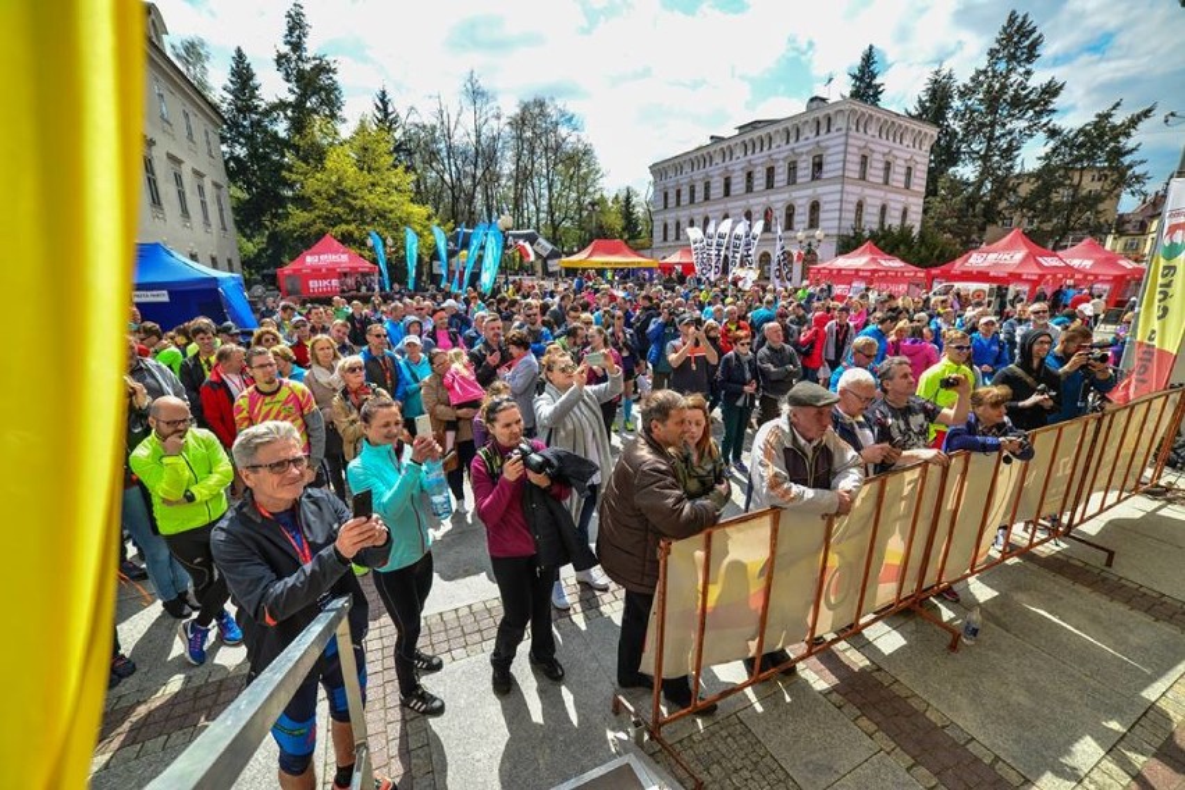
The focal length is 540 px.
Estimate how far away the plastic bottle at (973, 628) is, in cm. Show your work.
Opposite edges: (975, 606), (968, 644)
Physical size ~ 29.2 cm
Size in pixels = sqrt((975 - 968)**2 + (644 - 606)**2) = 39 px
Depth = focal length * physical size / size in pixels = 540 * 29.2 / 39 = 404.3 cm
